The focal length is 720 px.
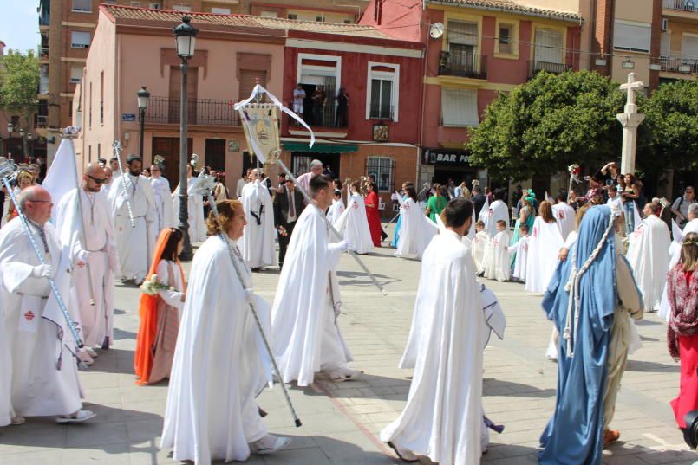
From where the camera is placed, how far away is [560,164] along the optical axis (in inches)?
1095

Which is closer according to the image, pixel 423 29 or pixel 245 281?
pixel 245 281

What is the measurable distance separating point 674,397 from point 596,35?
95.4ft

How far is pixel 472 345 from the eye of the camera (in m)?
4.52

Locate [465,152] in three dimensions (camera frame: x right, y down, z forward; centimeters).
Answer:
(510, -350, 3148)

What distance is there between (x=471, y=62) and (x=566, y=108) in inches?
231

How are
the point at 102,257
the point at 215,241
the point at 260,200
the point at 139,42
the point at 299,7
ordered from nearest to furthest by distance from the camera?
the point at 215,241, the point at 102,257, the point at 260,200, the point at 139,42, the point at 299,7

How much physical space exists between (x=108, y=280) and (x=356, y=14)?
43.3 metres

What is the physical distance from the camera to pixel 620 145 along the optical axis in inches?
1092

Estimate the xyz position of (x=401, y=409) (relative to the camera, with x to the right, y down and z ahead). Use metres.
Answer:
(0.44, 1.47, 5.98)

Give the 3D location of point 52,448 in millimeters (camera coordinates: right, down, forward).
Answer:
(-2013, 1473, 5007)

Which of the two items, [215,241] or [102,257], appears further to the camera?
[102,257]

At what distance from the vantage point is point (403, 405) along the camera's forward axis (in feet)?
19.9

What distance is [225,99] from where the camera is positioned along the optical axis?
1158 inches

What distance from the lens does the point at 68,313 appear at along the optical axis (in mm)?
5413

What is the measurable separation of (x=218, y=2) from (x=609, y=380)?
46.1m

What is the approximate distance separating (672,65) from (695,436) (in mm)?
36388

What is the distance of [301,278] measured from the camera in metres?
6.47

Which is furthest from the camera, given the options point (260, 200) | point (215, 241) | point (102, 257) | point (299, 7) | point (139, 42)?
point (299, 7)

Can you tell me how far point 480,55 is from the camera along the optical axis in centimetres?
3153

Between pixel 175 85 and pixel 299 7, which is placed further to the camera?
pixel 299 7

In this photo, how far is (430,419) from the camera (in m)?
4.67

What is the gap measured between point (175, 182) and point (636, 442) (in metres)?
25.8
